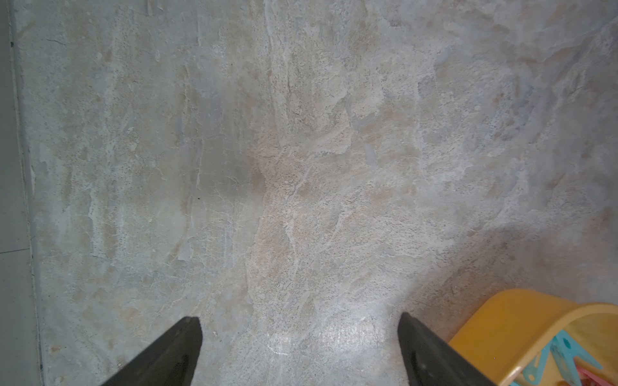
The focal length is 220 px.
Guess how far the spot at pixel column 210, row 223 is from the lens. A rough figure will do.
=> Approx. 203mm
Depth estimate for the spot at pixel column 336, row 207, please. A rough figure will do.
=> Approx. 204mm
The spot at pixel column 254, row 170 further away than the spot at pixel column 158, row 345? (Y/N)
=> Y
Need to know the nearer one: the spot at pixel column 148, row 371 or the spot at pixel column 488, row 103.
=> The spot at pixel column 148, row 371
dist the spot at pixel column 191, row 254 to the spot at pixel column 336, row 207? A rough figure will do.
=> Approx. 142mm
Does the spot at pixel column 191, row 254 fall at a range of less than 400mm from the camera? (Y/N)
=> Y
